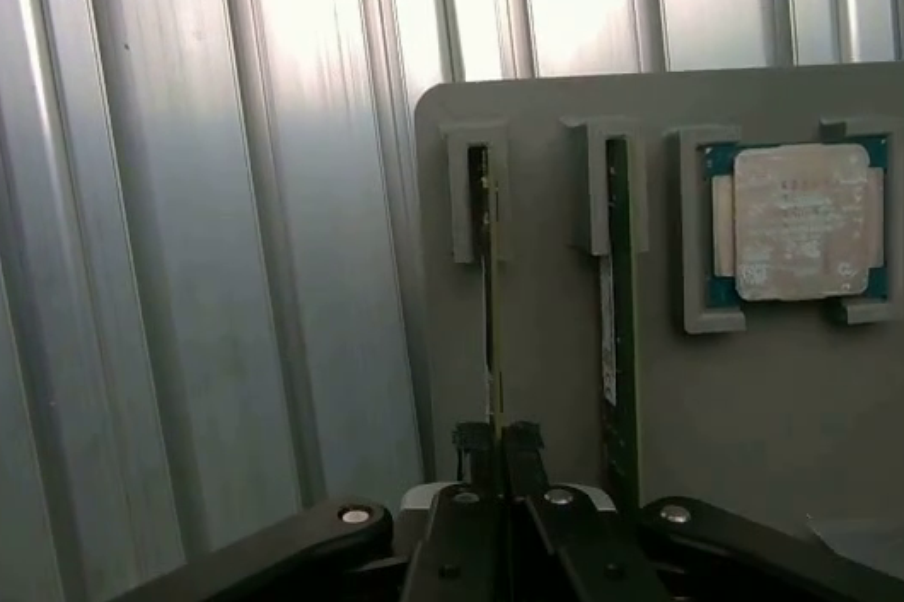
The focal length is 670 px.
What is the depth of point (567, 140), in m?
0.19
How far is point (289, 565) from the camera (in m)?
0.09
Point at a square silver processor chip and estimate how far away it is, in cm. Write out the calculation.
Position in the image: (804, 208)
Edges: (803, 146), (807, 297)
Size in pixels = √((807 - 803)² + (297 - 146)²) = 151 px
Actual size ≈ 4.2 cm
Depth = focal length · actual size / size in pixels = 670 · 4.2 / 151 = 18.6 cm
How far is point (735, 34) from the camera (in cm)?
20.2
